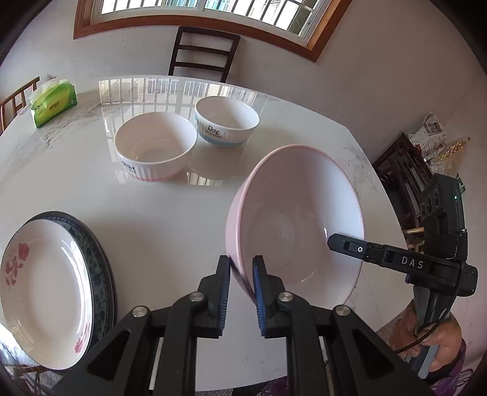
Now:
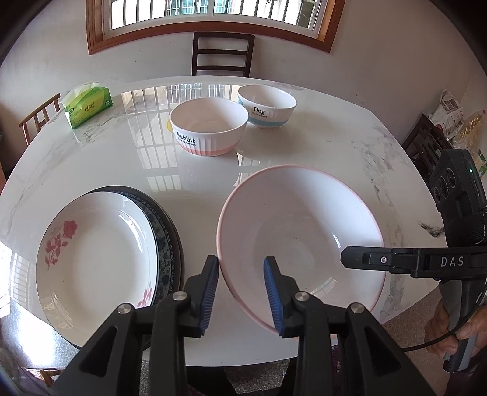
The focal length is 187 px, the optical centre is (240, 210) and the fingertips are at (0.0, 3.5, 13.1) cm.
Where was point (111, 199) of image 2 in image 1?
[54, 229]
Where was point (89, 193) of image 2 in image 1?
[38, 220]
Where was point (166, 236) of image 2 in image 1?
[101, 273]
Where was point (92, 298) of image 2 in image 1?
[46, 322]
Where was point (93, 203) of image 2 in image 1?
[41, 231]
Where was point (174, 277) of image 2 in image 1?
[109, 313]
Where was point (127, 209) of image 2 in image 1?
[68, 241]
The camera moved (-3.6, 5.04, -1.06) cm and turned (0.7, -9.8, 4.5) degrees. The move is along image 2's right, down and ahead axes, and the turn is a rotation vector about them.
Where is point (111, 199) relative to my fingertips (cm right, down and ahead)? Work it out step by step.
Match in image 1: (54, 229)
Lens distortion: too large to triangulate
Depth ≈ 17.5 cm
Right of the camera ≈ -14.6 cm
Down from the camera ≈ -1.3 cm
Offset = (right, down, depth) − fingertips = (-14.6, -1.3, 17.5) − (0.0, 3.5, 13.1) = (-14.6, -4.8, 4.4) cm
Between the fingers? no
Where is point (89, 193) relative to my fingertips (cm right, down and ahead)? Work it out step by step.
Match in image 1: (38, 220)
Lens distortion: too large to triangulate
Depth ≈ 16.9 cm
Right of the camera ≈ -17.9 cm
Down from the camera ≈ -2.0 cm
Offset = (right, down, depth) − fingertips = (-17.9, -2.0, 16.9) − (0.0, 3.5, 13.1) = (-17.9, -5.5, 3.8) cm
Between the fingers? no
